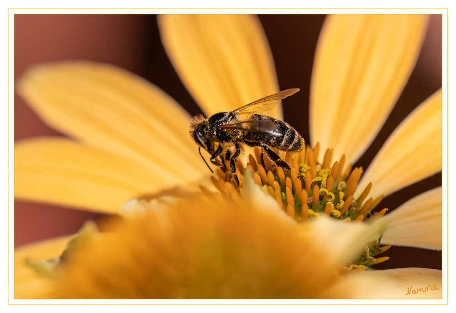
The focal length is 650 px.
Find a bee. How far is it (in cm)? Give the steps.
Pixel: (246, 133)
Edge pixels: (194, 140), (293, 128)
Apparent size = sqrt((293 - 194)**2 + (140 - 128)**2) = 100 px
Actual size ~ 1.1 cm
Depth = focal length * actual size / apparent size = 650 * 1.1 / 100 = 7.2 cm
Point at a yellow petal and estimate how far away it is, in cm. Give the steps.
Pixel: (115, 115)
Edge pixels: (27, 72), (205, 169)
Apparent size = sqrt((205 - 27)**2 + (169 - 72)**2) = 203 px
Actual size ~ 2.5 cm
Depth = focal length * actual size / apparent size = 650 * 2.5 / 203 = 8.0 cm
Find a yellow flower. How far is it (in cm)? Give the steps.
Pixel: (225, 82)
Edge pixels: (18, 146), (439, 98)
Apparent size = sqrt((439 - 18)**2 + (146 - 98)**2) = 424 px
Actual size ~ 5.2 cm
Depth = focal length * actual size / apparent size = 650 * 5.2 / 424 = 8.0 cm
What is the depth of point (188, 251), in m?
0.057
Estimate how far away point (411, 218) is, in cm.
7.4
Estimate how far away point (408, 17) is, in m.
0.076
